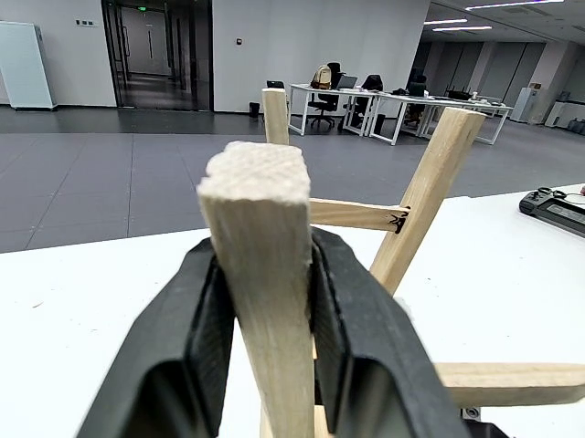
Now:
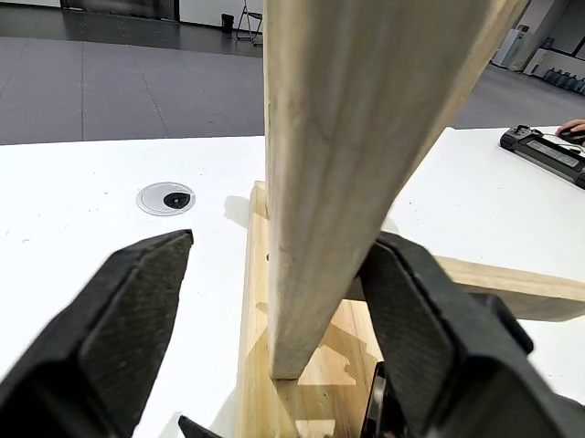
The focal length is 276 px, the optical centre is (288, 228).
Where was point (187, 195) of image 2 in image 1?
hidden
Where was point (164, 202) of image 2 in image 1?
hidden
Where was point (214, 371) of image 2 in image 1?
out of view
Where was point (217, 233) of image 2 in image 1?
hidden
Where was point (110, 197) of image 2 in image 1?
hidden
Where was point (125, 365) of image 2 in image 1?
on the gripper
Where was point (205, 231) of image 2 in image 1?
hidden
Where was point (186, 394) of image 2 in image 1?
out of view
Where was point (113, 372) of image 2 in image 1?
on the gripper
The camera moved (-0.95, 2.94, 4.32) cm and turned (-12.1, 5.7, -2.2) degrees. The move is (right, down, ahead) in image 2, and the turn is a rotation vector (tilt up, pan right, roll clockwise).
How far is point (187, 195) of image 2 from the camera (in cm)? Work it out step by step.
Same point in image 1: hidden, so can't triangulate
Depth by eye ≈ 31.4 cm
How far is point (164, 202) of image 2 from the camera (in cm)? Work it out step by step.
Same point in image 1: hidden, so can't triangulate
Depth by eye ≈ 30.0 cm
